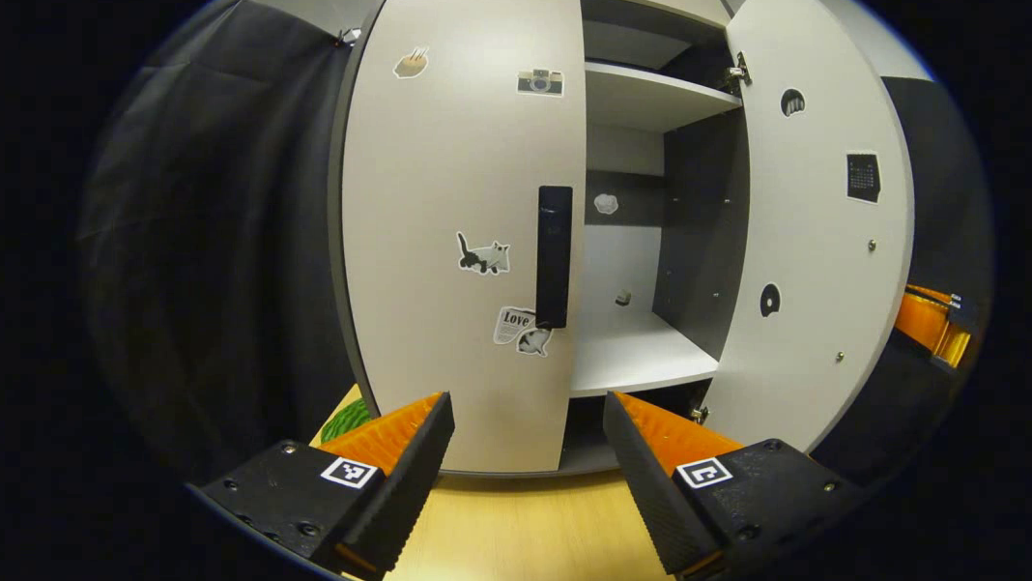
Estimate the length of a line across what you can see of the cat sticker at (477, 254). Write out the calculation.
Real span ≈ 5.0 cm
Endpoints: (460, 251), (508, 261)
Apparent span = √((508 − 460)² + (261 − 251)²) = 49 px
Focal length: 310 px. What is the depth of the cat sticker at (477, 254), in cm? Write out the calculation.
Distance = focal length × real span / apparent span = 310 × 5.0 / 49 = 31.6 cm
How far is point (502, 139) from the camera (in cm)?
27.7
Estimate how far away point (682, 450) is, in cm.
8.4
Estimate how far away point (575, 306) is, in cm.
29.8
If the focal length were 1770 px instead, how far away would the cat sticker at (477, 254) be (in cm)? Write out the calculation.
Distance = focal length × real span / apparent span = 1770 × 5.0 / 49 = 180.6 cm
